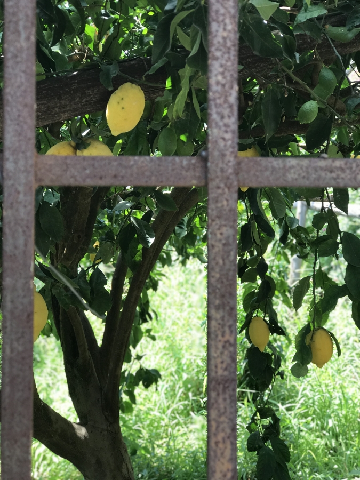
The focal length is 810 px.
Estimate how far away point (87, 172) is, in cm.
110.2
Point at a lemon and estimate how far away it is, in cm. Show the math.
Pixel: (39, 313)
Endpoints: (34, 286), (34, 342)
Size in pixels = 342 - 286 = 56 px
True size ≈ 10.5 cm
Depth = focal length * true size / size in pixels = 810 * 10.5 / 56 = 151.9 cm
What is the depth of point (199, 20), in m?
1.215
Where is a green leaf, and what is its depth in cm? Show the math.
Pixel: (182, 94)
Endpoints: (175, 119), (189, 66)
Size in pixels = sqrt((189 - 175)^2 + (119 - 66)^2) = 55 px
True size ≈ 9.1 cm
Depth = focal length * true size / size in pixels = 810 * 9.1 / 55 = 134.0 cm
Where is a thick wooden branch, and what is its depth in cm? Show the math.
Pixel: (133, 302)
Endpoints: (104, 412), (180, 190)
Size in pixels = sqrt((180 - 104)^2 + (412 - 190)^2) = 235 px
True size ≈ 62.0 cm
Depth = focal length * true size / size in pixels = 810 * 62.0 / 235 = 213.7 cm
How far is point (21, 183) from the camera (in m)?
1.086
